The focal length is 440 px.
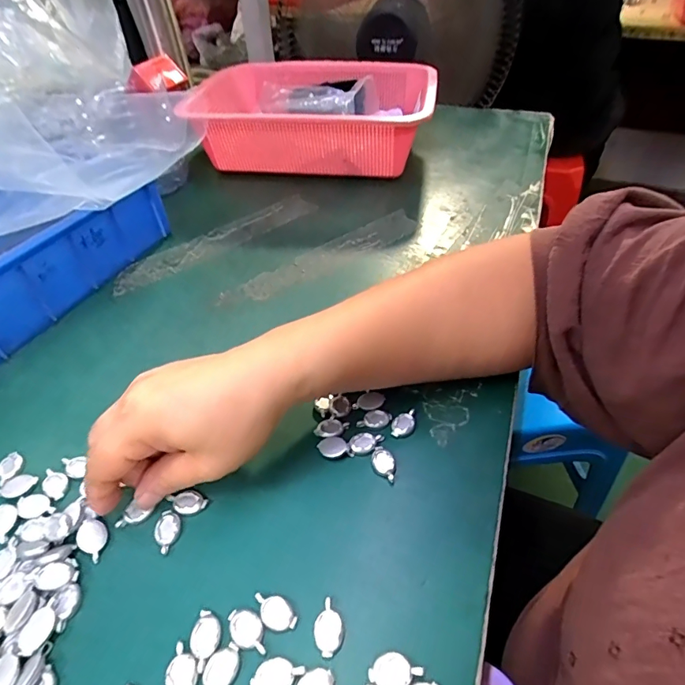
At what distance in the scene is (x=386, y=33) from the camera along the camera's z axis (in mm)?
667

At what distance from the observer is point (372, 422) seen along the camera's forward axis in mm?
290

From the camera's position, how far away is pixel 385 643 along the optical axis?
205 millimetres

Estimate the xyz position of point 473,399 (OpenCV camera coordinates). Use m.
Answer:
(0.090, 0.039, 0.304)

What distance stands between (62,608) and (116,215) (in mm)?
314

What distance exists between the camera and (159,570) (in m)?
0.235

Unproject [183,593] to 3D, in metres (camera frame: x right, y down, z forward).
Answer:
(-0.080, 0.127, 0.224)

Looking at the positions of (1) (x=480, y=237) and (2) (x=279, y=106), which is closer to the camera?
(1) (x=480, y=237)

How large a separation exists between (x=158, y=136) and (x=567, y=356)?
1.646 feet

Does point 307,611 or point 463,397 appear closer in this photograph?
point 307,611

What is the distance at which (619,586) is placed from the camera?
0.203m

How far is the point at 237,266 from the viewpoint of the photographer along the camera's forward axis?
0.426 meters

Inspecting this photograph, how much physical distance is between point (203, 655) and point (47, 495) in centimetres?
13.6

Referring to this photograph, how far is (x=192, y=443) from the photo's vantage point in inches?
8.58

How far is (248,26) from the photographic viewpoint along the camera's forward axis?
0.620 metres

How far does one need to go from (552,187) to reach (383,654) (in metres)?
1.200

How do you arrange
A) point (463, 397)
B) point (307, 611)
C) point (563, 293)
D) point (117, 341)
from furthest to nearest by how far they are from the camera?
point (117, 341), point (463, 397), point (563, 293), point (307, 611)

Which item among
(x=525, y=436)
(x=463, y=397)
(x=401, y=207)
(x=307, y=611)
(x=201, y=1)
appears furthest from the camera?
(x=201, y=1)

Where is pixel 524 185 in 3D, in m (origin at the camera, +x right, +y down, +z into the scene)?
(0.213, -0.185, 0.521)

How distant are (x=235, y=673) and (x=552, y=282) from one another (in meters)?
0.256

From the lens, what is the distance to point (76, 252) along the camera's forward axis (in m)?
0.378

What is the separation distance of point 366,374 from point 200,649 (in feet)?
0.517

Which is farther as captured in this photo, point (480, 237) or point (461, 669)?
point (480, 237)
